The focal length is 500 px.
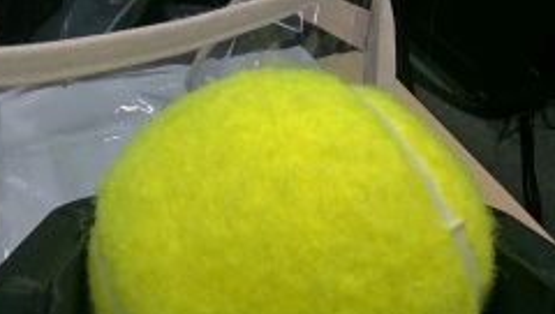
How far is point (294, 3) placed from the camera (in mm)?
209

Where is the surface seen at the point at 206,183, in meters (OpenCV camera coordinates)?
(-0.010, 0.004, 0.067)

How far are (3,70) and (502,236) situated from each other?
120mm

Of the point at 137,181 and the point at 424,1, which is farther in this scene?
the point at 424,1

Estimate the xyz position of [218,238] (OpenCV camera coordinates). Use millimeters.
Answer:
(-8, 11, 64)

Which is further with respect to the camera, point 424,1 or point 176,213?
point 424,1

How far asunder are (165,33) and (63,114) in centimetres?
28.7

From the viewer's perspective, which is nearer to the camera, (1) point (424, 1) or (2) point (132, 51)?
(2) point (132, 51)

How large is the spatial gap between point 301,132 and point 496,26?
1610 mm

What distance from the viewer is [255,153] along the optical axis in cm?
6.8

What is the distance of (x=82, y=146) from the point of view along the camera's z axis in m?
0.390

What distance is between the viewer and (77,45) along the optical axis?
0.441 feet

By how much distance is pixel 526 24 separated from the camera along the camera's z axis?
4.809 feet

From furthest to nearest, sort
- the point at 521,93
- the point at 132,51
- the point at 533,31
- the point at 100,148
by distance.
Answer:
the point at 521,93
the point at 533,31
the point at 100,148
the point at 132,51

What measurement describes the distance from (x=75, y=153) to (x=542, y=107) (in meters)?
1.662

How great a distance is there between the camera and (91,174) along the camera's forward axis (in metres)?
0.373

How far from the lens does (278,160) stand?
0.067 m

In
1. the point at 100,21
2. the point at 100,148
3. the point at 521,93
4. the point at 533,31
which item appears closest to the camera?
the point at 100,21

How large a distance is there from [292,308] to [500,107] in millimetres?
1697

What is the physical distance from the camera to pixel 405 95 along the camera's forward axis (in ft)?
1.803

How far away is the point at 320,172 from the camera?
67 millimetres

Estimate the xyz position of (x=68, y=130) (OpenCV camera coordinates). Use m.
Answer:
(-0.170, -0.022, 0.396)
